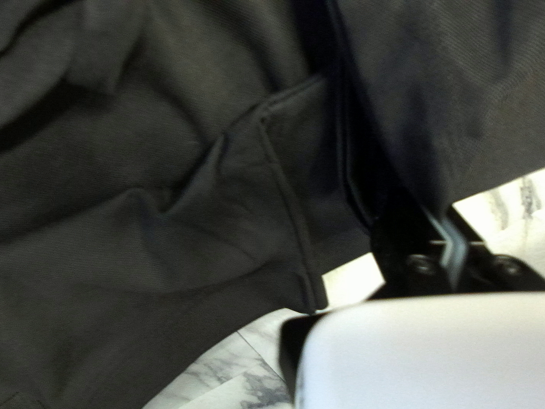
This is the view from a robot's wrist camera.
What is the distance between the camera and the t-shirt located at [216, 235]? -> About 16.8 centimetres
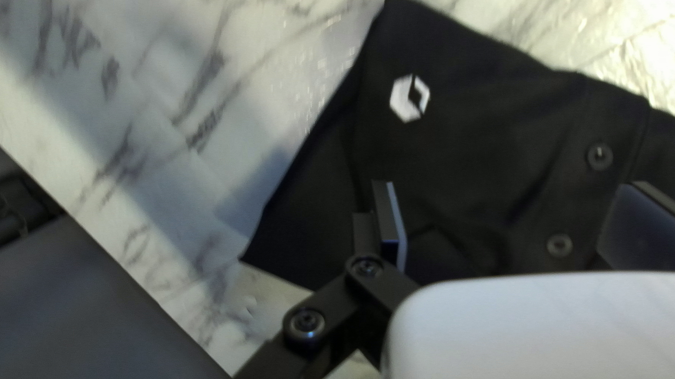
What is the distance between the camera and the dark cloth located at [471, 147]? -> About 21.0 centimetres
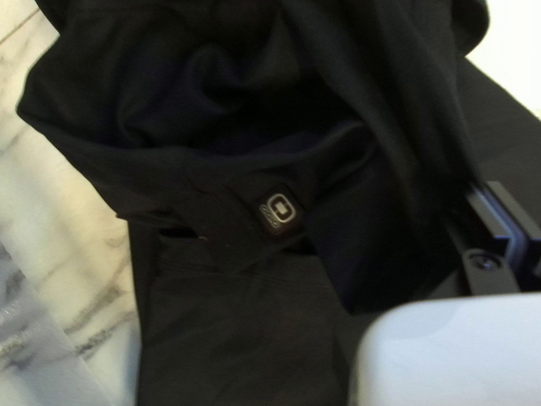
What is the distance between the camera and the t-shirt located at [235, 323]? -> About 26.7 centimetres
